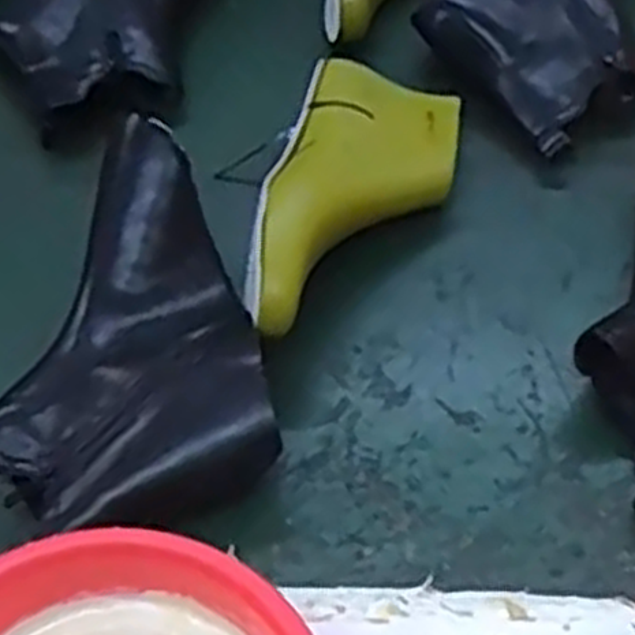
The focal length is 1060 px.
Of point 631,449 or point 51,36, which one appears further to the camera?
point 51,36

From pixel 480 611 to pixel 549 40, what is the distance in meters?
0.409

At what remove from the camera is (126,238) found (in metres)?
0.635

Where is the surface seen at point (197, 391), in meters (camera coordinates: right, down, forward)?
(-0.064, 0.040, 0.569)

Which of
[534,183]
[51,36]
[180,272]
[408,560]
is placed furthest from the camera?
[51,36]

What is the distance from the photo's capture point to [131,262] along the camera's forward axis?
2.082 feet

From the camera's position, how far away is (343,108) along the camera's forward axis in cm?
69.5

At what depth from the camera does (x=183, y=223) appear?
0.640 meters

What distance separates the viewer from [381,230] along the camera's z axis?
0.694 metres

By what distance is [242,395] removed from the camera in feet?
1.854

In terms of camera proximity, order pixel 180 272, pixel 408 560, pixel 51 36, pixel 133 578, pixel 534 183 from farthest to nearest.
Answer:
pixel 51 36 → pixel 534 183 → pixel 180 272 → pixel 408 560 → pixel 133 578

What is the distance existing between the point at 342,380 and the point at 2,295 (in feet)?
0.787

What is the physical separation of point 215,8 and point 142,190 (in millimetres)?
290

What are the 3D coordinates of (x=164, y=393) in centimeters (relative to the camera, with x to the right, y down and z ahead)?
(-8.2, 4.2, 57.3)

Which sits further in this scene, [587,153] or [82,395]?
[587,153]

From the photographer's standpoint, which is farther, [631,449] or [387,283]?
[387,283]

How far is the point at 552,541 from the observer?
55.3 cm

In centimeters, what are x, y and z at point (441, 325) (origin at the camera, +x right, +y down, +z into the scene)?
(7.6, 0.5, 64.9)

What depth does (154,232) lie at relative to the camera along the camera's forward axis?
64.2cm

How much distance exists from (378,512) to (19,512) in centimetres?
19.2

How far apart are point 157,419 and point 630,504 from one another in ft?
0.847

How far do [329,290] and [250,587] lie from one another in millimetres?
273

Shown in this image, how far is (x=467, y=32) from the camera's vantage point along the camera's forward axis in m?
0.737
